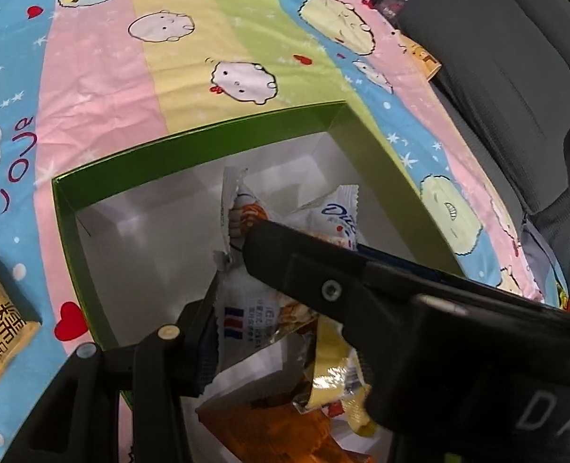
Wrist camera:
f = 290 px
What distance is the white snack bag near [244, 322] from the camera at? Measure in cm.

9.5 centimeters

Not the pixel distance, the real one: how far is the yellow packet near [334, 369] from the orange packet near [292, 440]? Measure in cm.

4.6 centimeters

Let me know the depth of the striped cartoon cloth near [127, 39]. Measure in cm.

23.4 centimeters

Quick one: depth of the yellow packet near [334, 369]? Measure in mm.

128 millimeters

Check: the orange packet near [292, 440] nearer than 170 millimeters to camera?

yes

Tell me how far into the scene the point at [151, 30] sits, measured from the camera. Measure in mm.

250 millimeters

